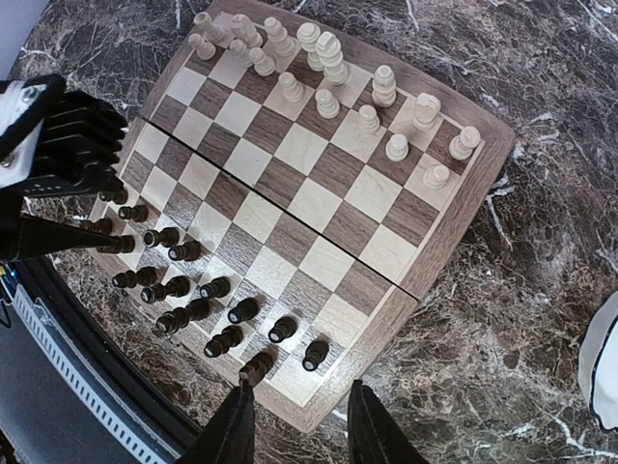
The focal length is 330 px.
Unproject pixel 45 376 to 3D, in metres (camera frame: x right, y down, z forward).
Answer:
(-0.364, 0.206, 0.347)

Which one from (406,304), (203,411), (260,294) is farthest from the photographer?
(203,411)

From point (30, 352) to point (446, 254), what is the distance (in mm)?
544

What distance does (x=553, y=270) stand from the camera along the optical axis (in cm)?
21.4

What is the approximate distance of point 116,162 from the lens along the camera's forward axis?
0.105 meters

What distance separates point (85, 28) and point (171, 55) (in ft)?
0.637

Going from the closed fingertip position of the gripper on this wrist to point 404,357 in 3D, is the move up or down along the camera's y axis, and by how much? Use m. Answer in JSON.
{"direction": "down", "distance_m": 0.047}

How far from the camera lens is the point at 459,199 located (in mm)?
210

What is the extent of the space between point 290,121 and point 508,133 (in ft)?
0.533

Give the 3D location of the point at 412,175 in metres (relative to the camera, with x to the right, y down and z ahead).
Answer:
(0.078, -0.039, 0.217)

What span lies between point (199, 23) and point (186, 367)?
307 millimetres

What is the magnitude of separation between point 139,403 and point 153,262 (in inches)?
6.98

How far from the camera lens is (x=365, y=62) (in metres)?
0.224

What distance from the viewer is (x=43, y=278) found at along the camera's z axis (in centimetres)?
34.3

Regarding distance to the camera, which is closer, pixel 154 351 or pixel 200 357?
pixel 200 357

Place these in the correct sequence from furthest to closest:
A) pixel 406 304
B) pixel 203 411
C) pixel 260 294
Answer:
pixel 203 411 → pixel 260 294 → pixel 406 304

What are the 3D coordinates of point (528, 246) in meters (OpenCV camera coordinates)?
(0.181, 0.011, 0.219)

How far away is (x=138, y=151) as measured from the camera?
0.885 ft

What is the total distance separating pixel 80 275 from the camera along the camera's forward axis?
1.061 ft

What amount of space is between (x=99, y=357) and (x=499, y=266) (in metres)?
0.416

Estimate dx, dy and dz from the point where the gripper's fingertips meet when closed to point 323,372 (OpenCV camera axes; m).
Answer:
(0.018, 0.053, 0.139)

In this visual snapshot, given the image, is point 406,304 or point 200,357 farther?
point 200,357

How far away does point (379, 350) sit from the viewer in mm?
223

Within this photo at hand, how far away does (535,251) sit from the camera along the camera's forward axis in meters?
0.218

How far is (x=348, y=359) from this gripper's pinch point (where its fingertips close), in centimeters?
14.5

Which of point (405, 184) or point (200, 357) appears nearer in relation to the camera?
point (405, 184)

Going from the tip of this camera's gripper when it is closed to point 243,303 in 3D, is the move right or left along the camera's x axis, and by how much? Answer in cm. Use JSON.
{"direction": "left", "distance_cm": 4.2}
